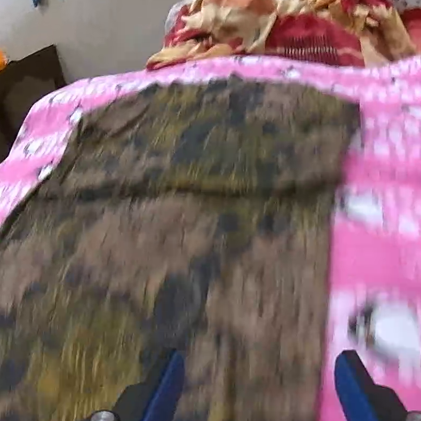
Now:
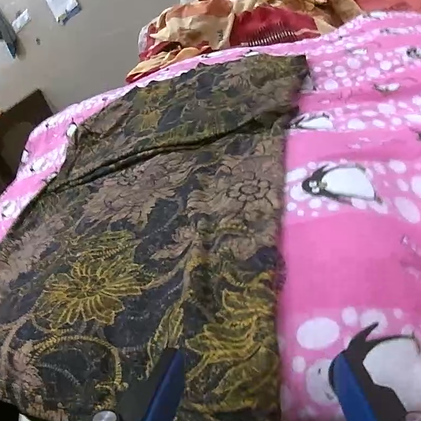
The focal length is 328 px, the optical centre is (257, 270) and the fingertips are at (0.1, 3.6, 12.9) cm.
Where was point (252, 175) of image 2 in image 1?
[289, 283]
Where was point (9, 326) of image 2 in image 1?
out of view
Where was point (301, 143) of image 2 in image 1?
[349, 246]
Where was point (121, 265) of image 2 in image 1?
[122, 368]
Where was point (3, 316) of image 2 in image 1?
out of view
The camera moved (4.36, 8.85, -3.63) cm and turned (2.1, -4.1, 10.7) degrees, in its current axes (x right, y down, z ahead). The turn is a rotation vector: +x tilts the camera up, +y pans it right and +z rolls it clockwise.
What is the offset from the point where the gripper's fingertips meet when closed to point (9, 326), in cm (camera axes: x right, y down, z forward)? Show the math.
Match in image 1: out of view, so can't triangulate
Depth by eye ≈ 21.1 cm
Right of the camera ≈ -20.4 cm
Down from the camera ≈ 4.7 cm
From the fingertips = (right, down, depth) − fingertips = (-20.4, 4.7, 21.1) − (0.1, 3.6, 12.9) = (-20.5, 1.1, 8.2) cm
Would closing now pinch that exact spot? no
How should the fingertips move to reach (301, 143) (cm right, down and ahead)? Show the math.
Match in image 1: (349, 246)
Lens distortion: too large to triangulate
Depth by eye ≈ 26.9 cm
Right of the camera ≈ 3.8 cm
Down from the camera ≈ -11.1 cm
From the fingertips = (right, down, depth) − fingertips = (3.8, -11.1, 26.9) − (0.1, 3.6, 12.9) = (3.7, -14.7, 14.0) cm
Would closing now pinch that exact spot? no
